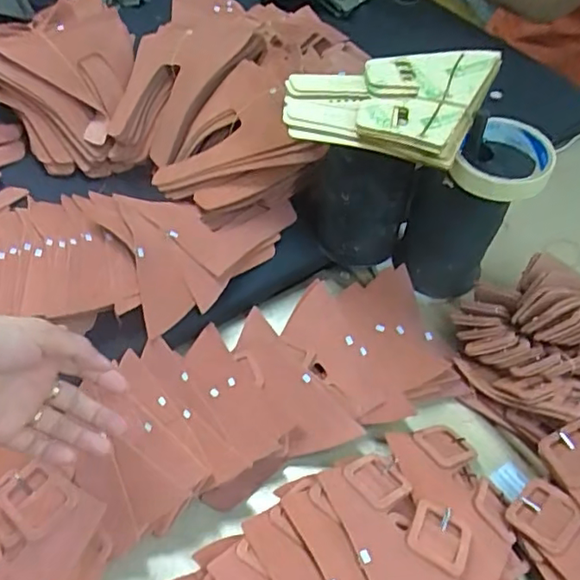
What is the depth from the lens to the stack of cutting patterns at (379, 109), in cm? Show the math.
Edge pixels: (282, 108), (480, 108)
Physical span across the view ≈ 18.1 cm
Apparent span = 480 - 282 = 198 px
Focal length ≈ 590 px
Depth = focal length × physical span / apparent span = 590 × 18.1 / 198 = 53.9 cm
